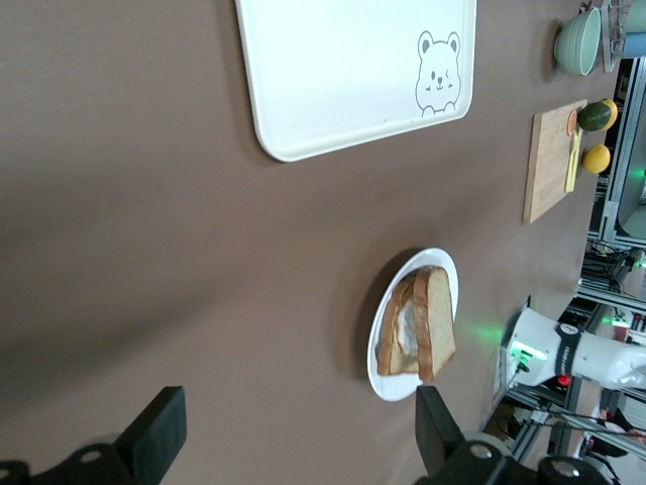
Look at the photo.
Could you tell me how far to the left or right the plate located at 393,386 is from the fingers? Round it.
11 cm right.

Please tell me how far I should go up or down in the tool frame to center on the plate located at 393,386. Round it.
17 cm down.

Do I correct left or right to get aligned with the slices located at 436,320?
Right.

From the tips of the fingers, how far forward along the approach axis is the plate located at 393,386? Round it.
About 38 cm.

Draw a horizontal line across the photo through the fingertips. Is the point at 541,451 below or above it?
Below.

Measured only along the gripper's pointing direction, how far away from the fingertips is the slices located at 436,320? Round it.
About 35 cm.

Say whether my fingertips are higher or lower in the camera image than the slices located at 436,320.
Lower.

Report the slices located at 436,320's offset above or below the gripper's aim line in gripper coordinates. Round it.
7 cm down.

